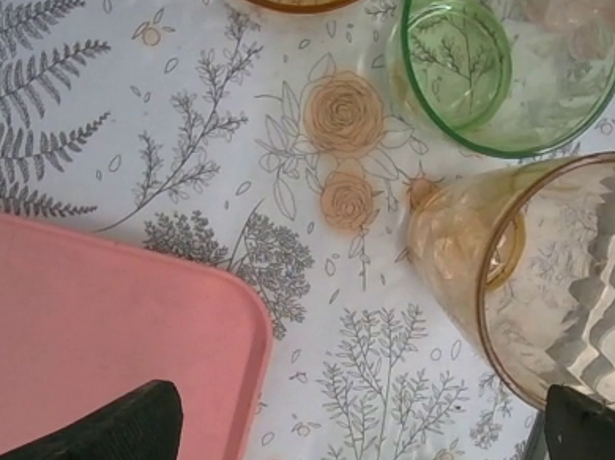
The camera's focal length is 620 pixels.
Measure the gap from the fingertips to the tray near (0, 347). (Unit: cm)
about 22.3 centimetres
